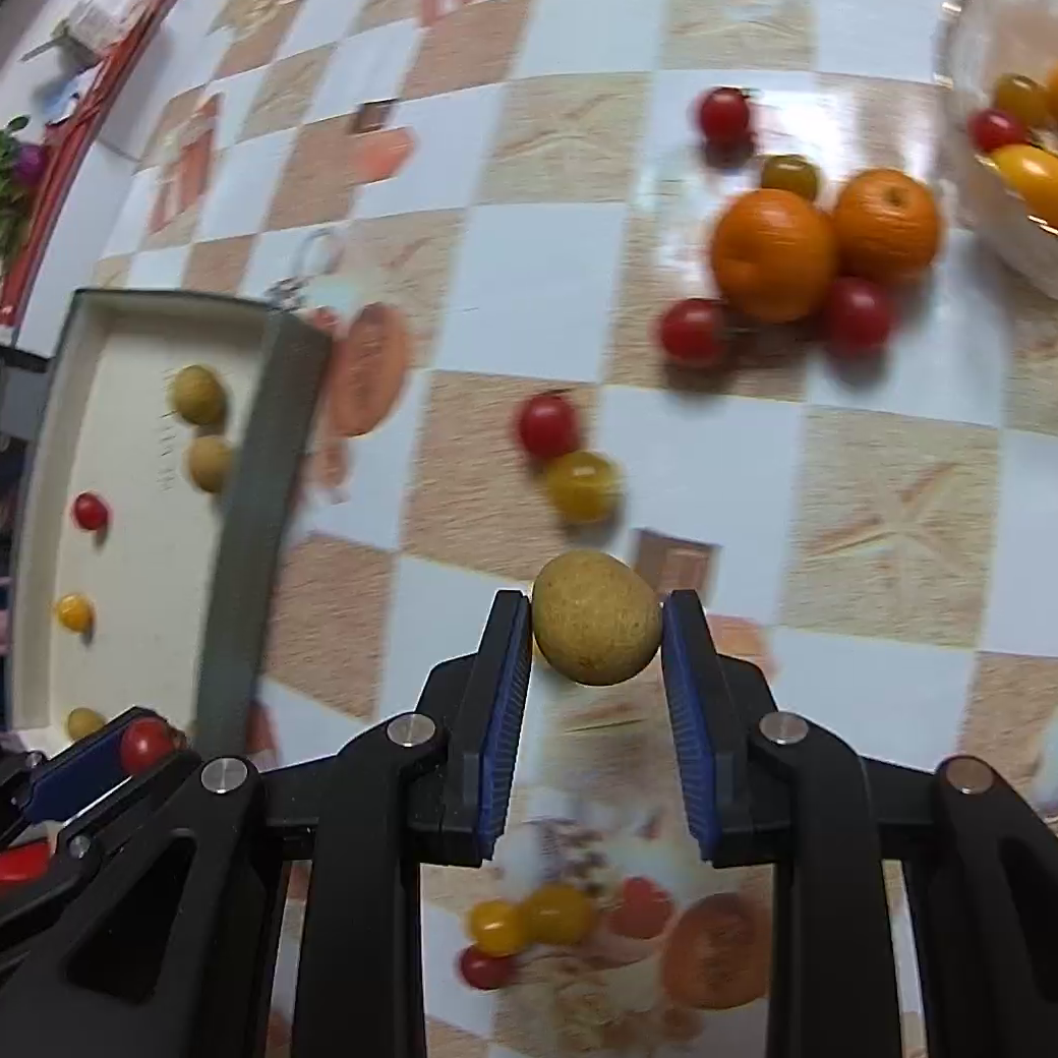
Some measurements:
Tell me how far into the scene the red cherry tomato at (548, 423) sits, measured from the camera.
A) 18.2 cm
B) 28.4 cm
A
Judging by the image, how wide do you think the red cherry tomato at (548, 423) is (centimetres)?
1.9 cm
